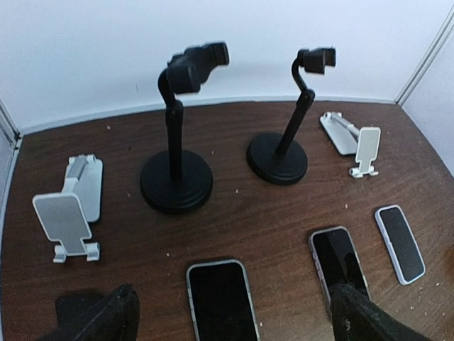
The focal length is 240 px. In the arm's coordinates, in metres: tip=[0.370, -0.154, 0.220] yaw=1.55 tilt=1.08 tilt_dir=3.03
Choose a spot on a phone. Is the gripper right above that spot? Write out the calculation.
Phone: at (223, 314)
Where the gripper would land: (206, 320)
Gap right in the image ≈ 0.020 m
Gap up in the image ≈ 0.008 m
Image right, in the arm's axes = (cos(yaw), sin(yaw)) = (cos(1.55), sin(1.55)) = (0.021, 1.000)
Image up, in the arm's axes = (-sin(yaw), cos(yaw)) = (-1.000, 0.021)
Move = gap right × image right + gap up × image up = 0.020 × (0.021, 1.000) + 0.008 × (-1.000, 0.021) = (-0.008, 0.020) m
Goal = tip + move = (0.370, -0.154) + (-0.008, 0.020) = (0.362, -0.134) m
Distance to move = √((-0.008)² + 0.020²) = 0.022 m
Lined up (within 0.02 m)? 0.022 ≥ 0.02, so no
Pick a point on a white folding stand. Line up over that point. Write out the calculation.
White folding stand: at (65, 213)
Where the gripper would land: (206, 320)
Gap right in the image ≈ -0.180 m
Gap up in the image ≈ 0.089 m
Image right, in the arm's axes = (cos(yaw), sin(yaw)) = (cos(1.55), sin(1.55)) = (0.021, 1.000)
Image up, in the arm's axes = (-sin(yaw), cos(yaw)) = (-1.000, 0.021)
Move = gap right × image right + gap up × image up = -0.180 × (0.021, 1.000) + 0.089 × (-1.000, 0.021) = (-0.093, -0.178) m
Goal = tip + move = (0.370, -0.154) + (-0.093, -0.178) = (0.277, -0.332) m
Distance to move = √((-0.093)² + (-0.178)²) = 0.201 m
Lined up before the move (within 0.02 m)? 0.201 ≥ 0.02, so no
